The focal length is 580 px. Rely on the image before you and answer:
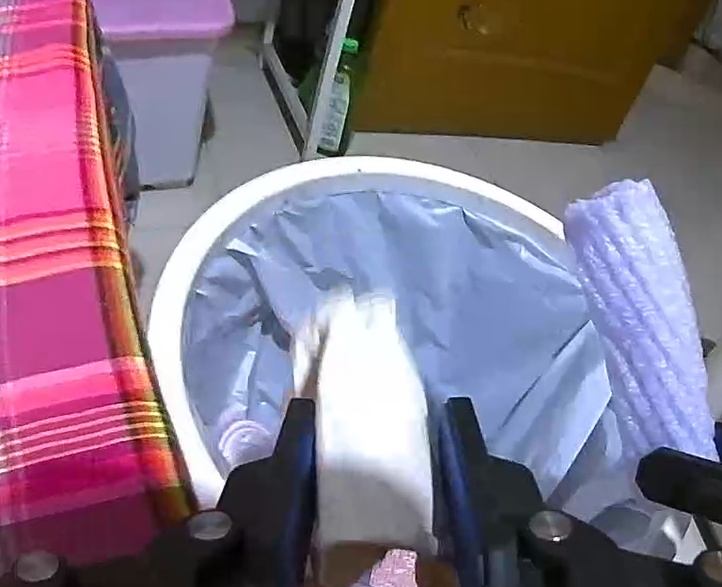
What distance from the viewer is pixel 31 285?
6.52 inches

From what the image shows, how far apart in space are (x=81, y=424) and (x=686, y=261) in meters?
1.40

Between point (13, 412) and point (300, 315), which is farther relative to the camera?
point (300, 315)

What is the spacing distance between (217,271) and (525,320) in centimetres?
17.5

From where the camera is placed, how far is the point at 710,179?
5.323 ft

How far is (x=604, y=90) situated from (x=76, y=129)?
4.706ft

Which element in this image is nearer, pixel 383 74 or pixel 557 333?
pixel 557 333

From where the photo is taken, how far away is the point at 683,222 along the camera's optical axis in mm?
1359

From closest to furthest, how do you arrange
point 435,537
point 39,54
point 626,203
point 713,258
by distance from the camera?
point 435,537 < point 626,203 < point 39,54 < point 713,258

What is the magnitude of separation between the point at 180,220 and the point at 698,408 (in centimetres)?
88.3

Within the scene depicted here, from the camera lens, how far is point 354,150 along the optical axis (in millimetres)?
1166

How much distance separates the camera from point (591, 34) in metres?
1.19

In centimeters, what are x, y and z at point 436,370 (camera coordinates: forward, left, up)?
(35.4, -4.7, -4.8)

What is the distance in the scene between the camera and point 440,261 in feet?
1.08

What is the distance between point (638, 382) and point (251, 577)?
136 millimetres

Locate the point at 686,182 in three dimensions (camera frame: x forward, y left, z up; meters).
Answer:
(1.530, -0.985, 0.326)

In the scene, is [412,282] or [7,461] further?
[412,282]

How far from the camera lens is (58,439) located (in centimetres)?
13.7

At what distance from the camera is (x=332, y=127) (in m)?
1.07

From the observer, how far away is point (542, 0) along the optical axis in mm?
1081

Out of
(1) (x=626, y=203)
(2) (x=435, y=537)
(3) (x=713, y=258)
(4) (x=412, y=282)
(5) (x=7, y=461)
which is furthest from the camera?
(3) (x=713, y=258)

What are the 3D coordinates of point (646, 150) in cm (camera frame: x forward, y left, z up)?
(159.9, -88.4, 43.9)

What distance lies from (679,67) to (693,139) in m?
0.90
